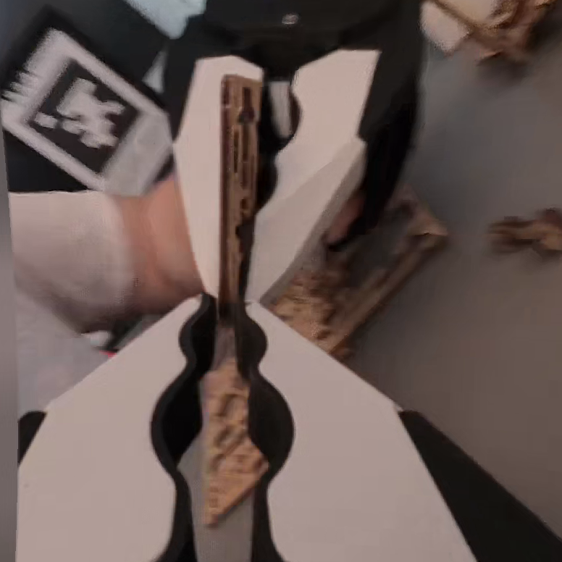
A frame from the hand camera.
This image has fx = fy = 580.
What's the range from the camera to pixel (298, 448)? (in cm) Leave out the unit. 8.5
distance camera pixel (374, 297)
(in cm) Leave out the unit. 28.6
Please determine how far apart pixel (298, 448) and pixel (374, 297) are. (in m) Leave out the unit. 0.205
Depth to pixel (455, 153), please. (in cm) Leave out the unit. 32.2
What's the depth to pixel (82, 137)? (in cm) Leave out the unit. 98.6
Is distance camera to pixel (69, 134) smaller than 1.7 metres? yes
